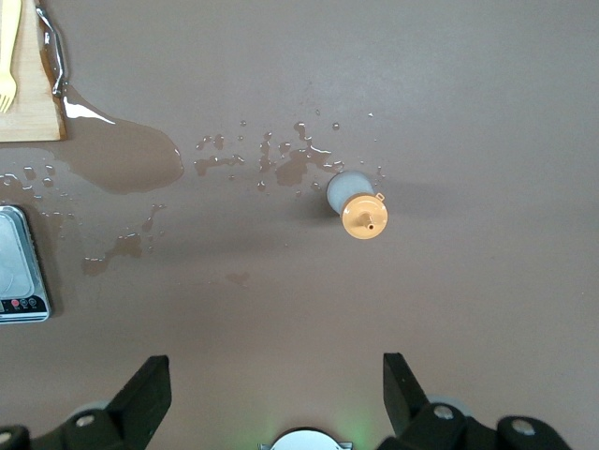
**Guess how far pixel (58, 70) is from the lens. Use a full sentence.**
In camera coordinates, pixel (58, 70) has a depth of 0.521 metres.

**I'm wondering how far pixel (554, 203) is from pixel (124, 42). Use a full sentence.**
The Euclidean distance from pixel (124, 42) to pixel (554, 203) measures 0.706 metres.

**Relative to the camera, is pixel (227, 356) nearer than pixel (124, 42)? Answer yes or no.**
no

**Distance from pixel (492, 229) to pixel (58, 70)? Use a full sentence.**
The actual distance between pixel (58, 70) and pixel (492, 229) is close to 0.710 metres.

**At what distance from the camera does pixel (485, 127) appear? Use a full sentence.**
Looking through the camera, pixel (485, 127) is about 0.548 metres away.

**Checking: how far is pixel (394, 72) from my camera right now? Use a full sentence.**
The depth of pixel (394, 72) is 0.527 metres.

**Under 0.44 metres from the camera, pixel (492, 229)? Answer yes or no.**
no

